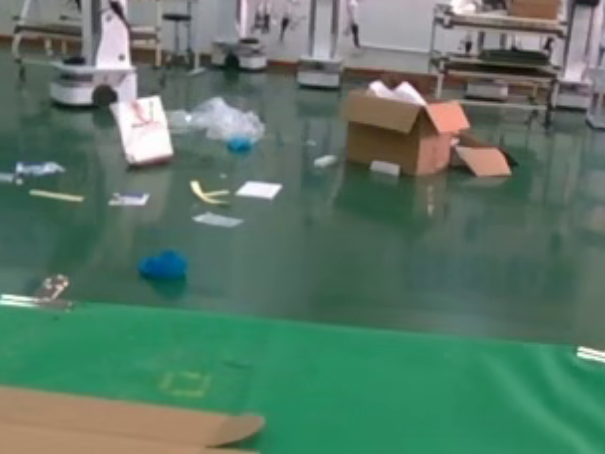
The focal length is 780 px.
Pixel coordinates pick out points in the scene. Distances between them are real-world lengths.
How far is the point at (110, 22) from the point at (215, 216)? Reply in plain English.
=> Roughly 226 cm in a straight line.
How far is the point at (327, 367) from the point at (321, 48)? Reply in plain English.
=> Roughly 567 cm in a straight line.
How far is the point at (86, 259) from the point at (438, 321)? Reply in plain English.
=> Roughly 130 cm in a straight line.
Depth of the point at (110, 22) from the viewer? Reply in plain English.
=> Roughly 518 cm from the viewpoint.
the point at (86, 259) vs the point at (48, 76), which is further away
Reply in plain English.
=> The point at (48, 76), I'd say.
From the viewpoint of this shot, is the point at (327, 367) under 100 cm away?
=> yes
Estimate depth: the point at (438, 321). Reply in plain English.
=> Maybe 262 cm.
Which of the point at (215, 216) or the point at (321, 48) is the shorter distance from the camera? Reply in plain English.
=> That would be the point at (215, 216).
